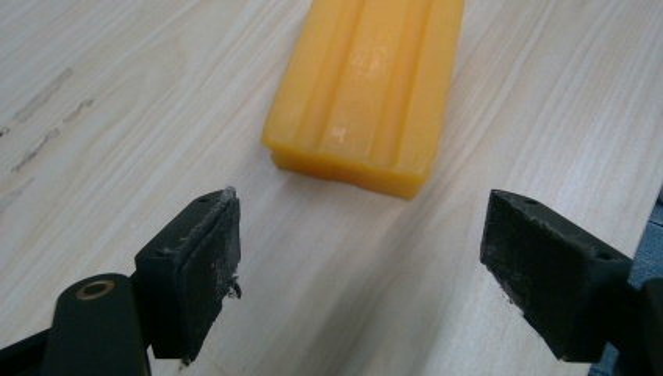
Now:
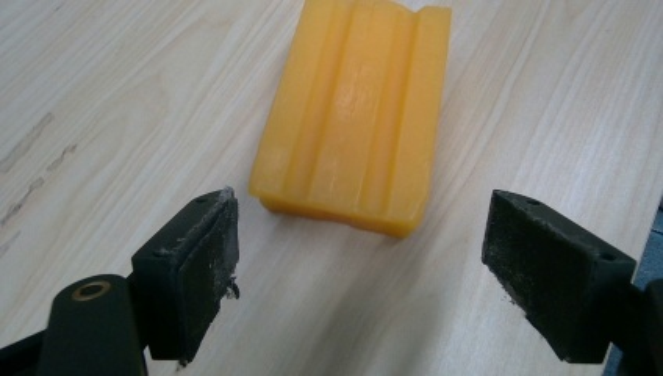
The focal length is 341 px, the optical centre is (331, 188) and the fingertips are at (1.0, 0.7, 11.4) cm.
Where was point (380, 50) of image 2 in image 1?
[396, 16]
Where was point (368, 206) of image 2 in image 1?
[377, 159]
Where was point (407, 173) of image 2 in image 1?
[417, 129]
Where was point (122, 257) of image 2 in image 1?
[132, 206]
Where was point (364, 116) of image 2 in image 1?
[378, 75]
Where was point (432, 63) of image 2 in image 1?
[446, 30]
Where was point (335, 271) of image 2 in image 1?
[340, 230]
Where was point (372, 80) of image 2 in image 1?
[387, 43]
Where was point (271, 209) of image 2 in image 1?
[280, 166]
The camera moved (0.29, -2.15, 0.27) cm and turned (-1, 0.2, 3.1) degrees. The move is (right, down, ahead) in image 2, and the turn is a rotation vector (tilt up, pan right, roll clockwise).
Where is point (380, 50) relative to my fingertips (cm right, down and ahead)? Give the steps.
Same point in image 1: (396, 16)
Lens distortion: small
Corrected for the turn = (396, 16) rotated by (1, -0.2, -3.1) degrees = (386, 5)
Parallax in y = 5 - 50 = -45 px
Pixels from centre = 5 - 188 = -183 px
Depth = (focal length × move down - pixels from centre × move ahead) / parallax = (341 × (-2.15) - (-183) × 0.27) / (-45) = (-733.15 - (-49.41)) / (-45) = -683.74 / (-45) = 15.2 cm
Right of the camera = (x - centre x) × depth / focal length = (380 - 331) × 15.2 / 341 = 2.2 cm
Down from the camera = (y - centre y) × depth / focal length = (50 - 188) × 15.2 / 341 = -6.2 cm
From the fingertips = (right, down, depth) - fingertips = (2.2, -6.2, 15.2) - (1.0, 0.7, 11.4) = (1.2, -6.9, 3.8) cm
Between the fingers? no
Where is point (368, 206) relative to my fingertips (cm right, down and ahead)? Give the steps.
Same point in image 1: (377, 159)
Lens distortion: small
Corrected for the turn = (377, 159) rotated by (1, -0.2, -3.1) degrees = (374, 151)
Parallax in y = 151 - 206 = -55 px
Pixels from centre = 151 - 188 = -37 px
Depth = (focal length × move down - pixels from centre × move ahead) / parallax = (341 × (-2.15) - (-37) × 0.27) / (-55) = (-733.15 - (-9.99)) / (-55) = -723.16 / (-55) = 13.1 cm
Right of the camera = (x - centre x) × depth / focal length = (368 - 331) × 13.1 / 341 = 1.4 cm
Down from the camera = (y - centre y) × depth / focal length = (206 - 188) × 13.1 / 341 = 0.7 cm
From the fingertips = (right, down, depth) - fingertips = (1.4, 0.7, 13.1) - (1.0, 0.7, 11.4) = (0.4, 0.0, 1.7) cm
Between the fingers? no
